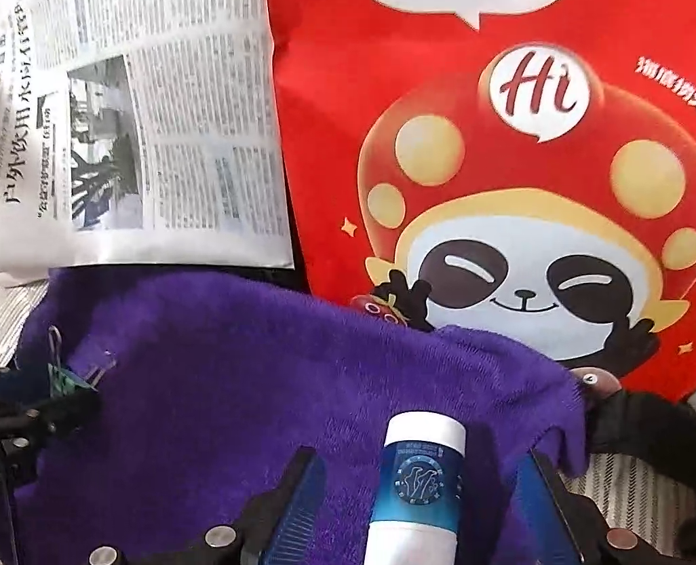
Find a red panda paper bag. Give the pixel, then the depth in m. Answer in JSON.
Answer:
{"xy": [583, 125], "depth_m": 0.115}

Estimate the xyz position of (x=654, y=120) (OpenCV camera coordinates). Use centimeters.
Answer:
(9.4, -5.8, 10.1)

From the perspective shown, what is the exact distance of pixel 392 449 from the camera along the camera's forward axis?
16.1 cm

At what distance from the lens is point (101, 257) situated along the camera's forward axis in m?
0.235

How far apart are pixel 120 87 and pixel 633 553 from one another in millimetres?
275

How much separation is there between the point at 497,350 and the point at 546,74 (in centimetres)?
12.1

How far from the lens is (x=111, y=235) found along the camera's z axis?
23.0 centimetres

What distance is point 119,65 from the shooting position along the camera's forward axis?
0.177 m

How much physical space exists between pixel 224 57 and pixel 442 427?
0.185m

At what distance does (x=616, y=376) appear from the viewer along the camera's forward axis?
0.576 ft

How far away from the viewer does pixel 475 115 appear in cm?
13.2

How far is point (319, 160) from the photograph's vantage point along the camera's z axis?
6.85 inches

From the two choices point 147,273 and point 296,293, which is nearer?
point 296,293

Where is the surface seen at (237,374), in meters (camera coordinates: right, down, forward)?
(-0.064, 0.049, 0.227)

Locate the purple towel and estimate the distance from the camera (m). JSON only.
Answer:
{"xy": [208, 431], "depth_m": 0.205}

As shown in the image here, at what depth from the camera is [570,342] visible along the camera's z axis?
173mm

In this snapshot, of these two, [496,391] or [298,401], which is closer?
[496,391]

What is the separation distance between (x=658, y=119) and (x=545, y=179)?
4.7 centimetres

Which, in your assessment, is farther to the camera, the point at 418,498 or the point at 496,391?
the point at 496,391
